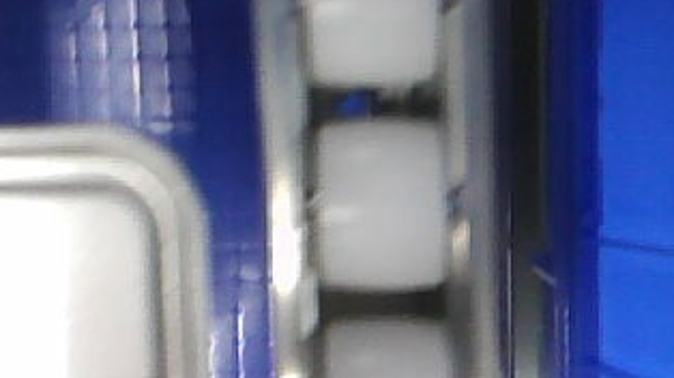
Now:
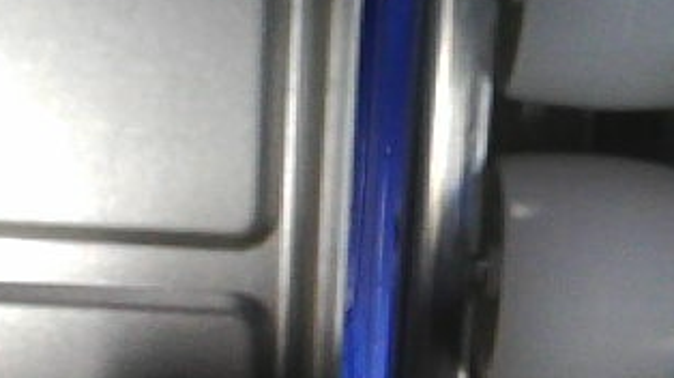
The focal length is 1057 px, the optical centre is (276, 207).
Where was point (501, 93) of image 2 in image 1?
[323, 279]
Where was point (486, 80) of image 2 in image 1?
[312, 271]
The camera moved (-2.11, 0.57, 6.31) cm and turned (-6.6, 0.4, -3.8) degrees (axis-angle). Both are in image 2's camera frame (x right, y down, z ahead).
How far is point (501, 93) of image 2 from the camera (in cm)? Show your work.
Same point in image 1: (323, 279)
Lens distortion: small
Corrected for the turn = (323, 279) rotated by (6.6, -0.4, 3.8) degrees = (315, 160)
Shift in x = 315 - 501 = -186 px
Pixels from centre = 315 - 276 = 39 px
Depth = (focal length * move right - pixels from centre * move ahead) / shift = (1057 * (-2.11) - 39 * 6.31) / (-186) = (-2230.27 - 246.09) / (-186) = -2476.36 / (-186) = 13.3 cm
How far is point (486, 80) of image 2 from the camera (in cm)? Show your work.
Same point in image 1: (312, 271)
Lens distortion: small
Corrected for the turn = (312, 271) rotated by (6.6, -0.4, 3.8) degrees = (304, 151)
Shift in x = 304 - 486 = -182 px
Pixels from centre = 304 - 276 = 28 px
Depth = (focal length * move right - pixels from centre * move ahead) / shift = (1057 * (-2.11) - 28 * 6.31) / (-182) = (-2230.27 - 176.68) / (-182) = -2406.95 / (-182) = 13.2 cm
